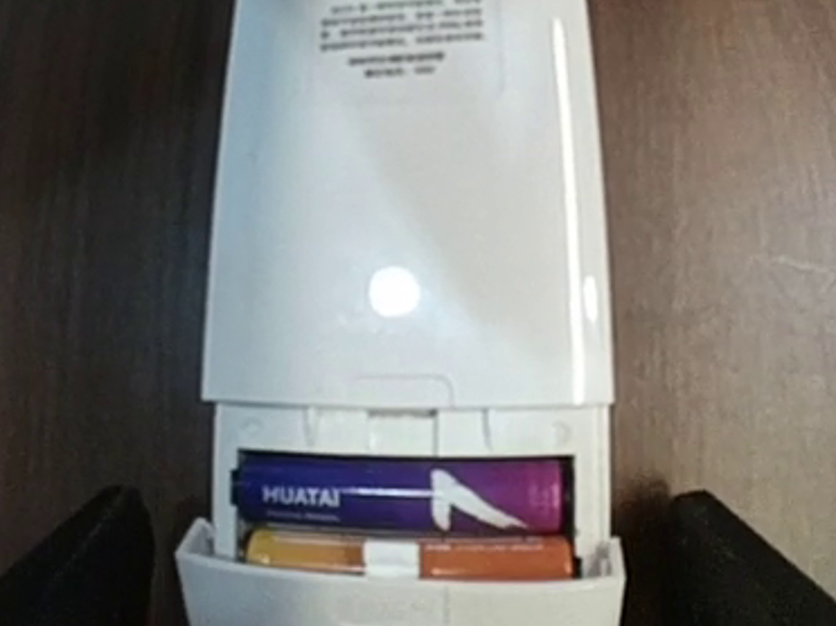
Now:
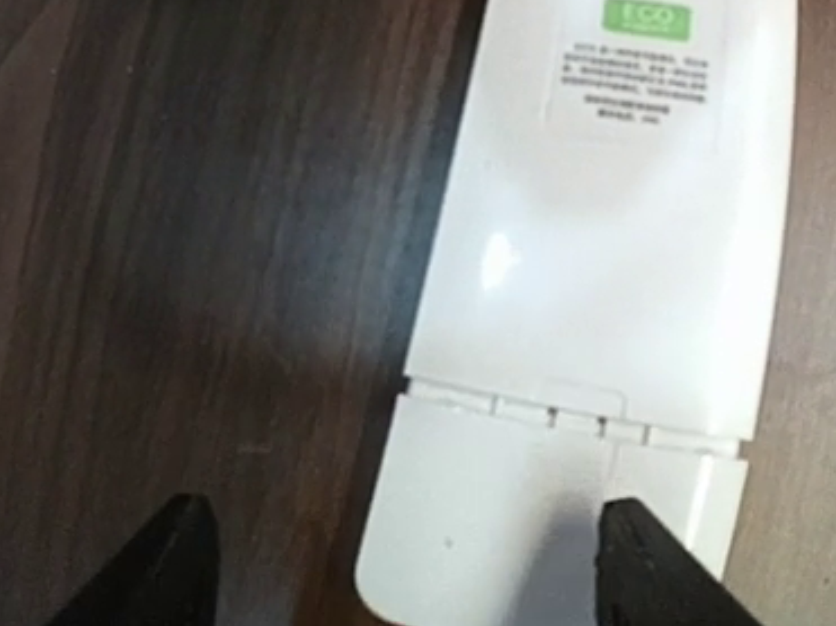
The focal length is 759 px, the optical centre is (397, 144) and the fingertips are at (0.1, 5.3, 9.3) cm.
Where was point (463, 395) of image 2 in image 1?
[269, 412]
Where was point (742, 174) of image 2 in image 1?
[539, 106]
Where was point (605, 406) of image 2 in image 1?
[430, 396]
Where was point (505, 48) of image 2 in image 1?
[258, 28]
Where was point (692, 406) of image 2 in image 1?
[533, 378]
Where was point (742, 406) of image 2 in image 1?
[595, 367]
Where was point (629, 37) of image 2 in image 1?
out of view
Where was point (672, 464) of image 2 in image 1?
[525, 446]
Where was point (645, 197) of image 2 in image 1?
[431, 153]
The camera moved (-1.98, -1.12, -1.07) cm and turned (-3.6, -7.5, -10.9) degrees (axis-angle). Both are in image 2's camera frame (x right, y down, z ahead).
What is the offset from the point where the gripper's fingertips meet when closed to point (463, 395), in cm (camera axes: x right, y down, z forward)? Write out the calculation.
Match in image 1: (269, 412)
Lens distortion: small
Without the rotation = (269, 412) rotated by (3.6, 7.5, 10.9) degrees = (328, 337)
Shift in x = 328 - 463 = -135 px
Pixels from centre = 328 - 397 = -69 px
Depth = (focal length · move right - pixels from centre · move ahead) / shift = (759 · (-1.98) - (-69) · (-1.07)) / (-135) = (-1502.82 - 73.83) / (-135) = -1576.65 / (-135) = 11.7 cm
Right of the camera ≈ 1.0 cm
Down from the camera ≈ 4.0 cm
Offset = (right, down, depth) - fingertips = (1.0, 4.0, 11.7) - (0.1, 5.3, 9.3) = (0.9, -1.3, 2.4) cm
Between the fingers? no
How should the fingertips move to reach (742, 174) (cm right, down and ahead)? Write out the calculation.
Match in image 1: (539, 106)
Lens distortion: too large to triangulate
Depth ≈ 11.0 cm
Right of the camera ≈ 5.4 cm
Down from the camera ≈ 0.5 cm
Offset = (right, down, depth) - fingertips = (5.4, 0.5, 11.0) - (0.1, 5.3, 9.3) = (5.3, -4.8, 1.7) cm
Between the fingers? no
